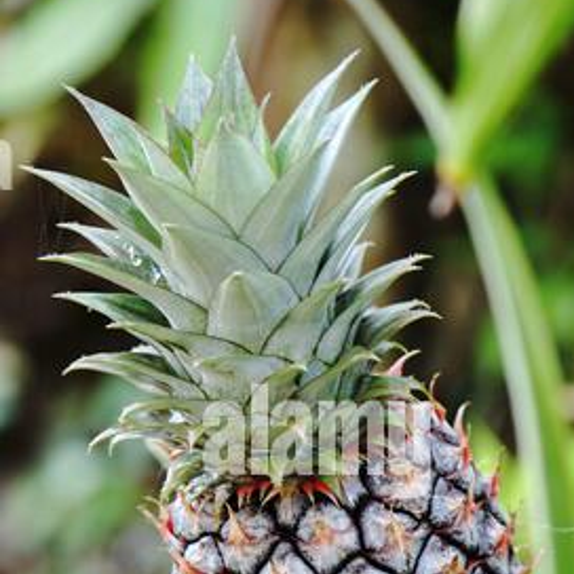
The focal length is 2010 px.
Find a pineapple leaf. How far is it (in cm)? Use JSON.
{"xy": [140, 288], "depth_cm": 65.8}
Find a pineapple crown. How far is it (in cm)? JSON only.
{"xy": [235, 262], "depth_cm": 65.3}
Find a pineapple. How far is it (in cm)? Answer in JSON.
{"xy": [275, 545], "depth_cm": 66.5}
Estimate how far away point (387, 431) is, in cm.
67.5
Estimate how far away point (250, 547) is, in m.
0.66
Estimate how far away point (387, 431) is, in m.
0.68
